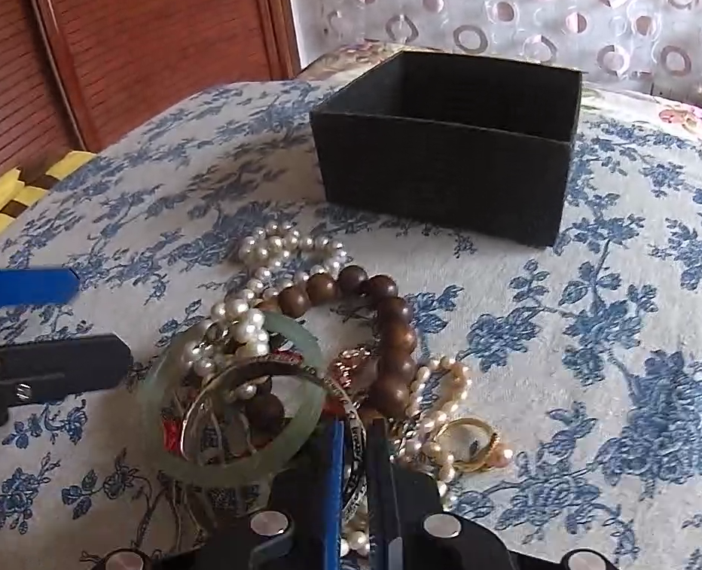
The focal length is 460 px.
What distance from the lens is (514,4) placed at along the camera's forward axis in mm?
1680

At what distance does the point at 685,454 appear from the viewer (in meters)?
0.124

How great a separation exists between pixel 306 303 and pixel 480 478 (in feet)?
0.327

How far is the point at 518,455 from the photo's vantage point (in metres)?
0.139

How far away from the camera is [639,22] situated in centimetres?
145.4

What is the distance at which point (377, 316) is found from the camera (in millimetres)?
185

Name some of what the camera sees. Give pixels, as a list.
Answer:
- dark patterned bangle [355, 474]
- gold ring [474, 440]

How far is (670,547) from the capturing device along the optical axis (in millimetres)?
103

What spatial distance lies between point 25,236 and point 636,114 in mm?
1294

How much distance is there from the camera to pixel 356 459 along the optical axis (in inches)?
4.66

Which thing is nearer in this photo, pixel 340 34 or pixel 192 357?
pixel 192 357

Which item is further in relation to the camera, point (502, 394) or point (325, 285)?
point (325, 285)

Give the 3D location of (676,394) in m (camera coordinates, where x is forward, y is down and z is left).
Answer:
(0.142, 0.039, -0.125)

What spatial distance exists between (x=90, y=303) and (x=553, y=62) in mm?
2129

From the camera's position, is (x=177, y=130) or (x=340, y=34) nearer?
(x=177, y=130)

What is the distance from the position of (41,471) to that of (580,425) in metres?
0.211

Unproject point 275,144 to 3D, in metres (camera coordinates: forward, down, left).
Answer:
(0.339, -0.107, 0.057)

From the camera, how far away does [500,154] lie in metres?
0.191
